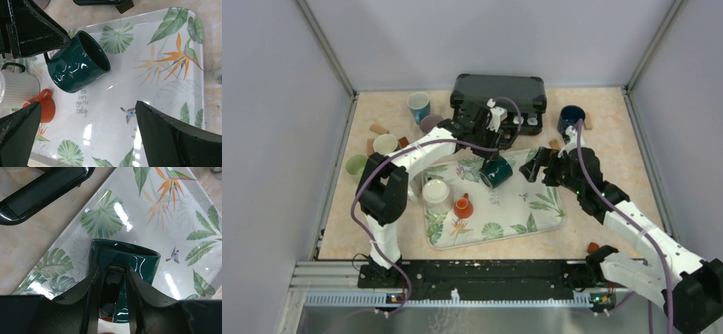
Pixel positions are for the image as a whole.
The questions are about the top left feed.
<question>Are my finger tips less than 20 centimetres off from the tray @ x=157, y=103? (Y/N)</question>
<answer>Y</answer>
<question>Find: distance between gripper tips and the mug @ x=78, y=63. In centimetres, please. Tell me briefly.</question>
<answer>My estimate: 11 centimetres.</answer>
